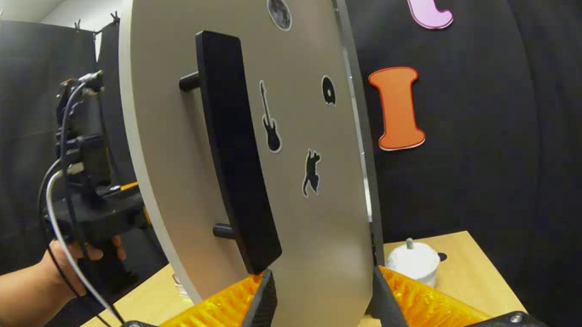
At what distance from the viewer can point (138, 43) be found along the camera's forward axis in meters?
0.114

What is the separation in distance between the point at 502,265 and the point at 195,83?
1.163 meters

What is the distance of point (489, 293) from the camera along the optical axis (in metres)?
0.403

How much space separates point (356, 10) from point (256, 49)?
0.725 meters

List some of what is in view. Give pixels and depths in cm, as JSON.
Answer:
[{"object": "swung-out cabinet door", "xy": [192, 98], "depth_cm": 14.8}, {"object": "handle", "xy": [232, 150], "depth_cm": 13.7}]

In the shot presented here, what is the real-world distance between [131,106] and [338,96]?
0.919ft

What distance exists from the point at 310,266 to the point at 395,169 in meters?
0.637

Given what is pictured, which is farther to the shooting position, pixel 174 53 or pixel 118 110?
pixel 118 110

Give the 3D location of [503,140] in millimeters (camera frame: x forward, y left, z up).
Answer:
(680, -679, 73)

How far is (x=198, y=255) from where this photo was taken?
145mm

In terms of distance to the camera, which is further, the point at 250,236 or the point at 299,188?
the point at 299,188

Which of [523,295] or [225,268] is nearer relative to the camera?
[225,268]

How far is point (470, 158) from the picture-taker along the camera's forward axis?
2.388ft

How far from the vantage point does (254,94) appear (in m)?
0.197

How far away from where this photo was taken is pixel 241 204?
5.52 inches

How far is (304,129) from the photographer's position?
26.3 centimetres

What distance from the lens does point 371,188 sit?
414 millimetres

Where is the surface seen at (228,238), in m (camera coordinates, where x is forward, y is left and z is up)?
(0.155, 0.038, -0.051)
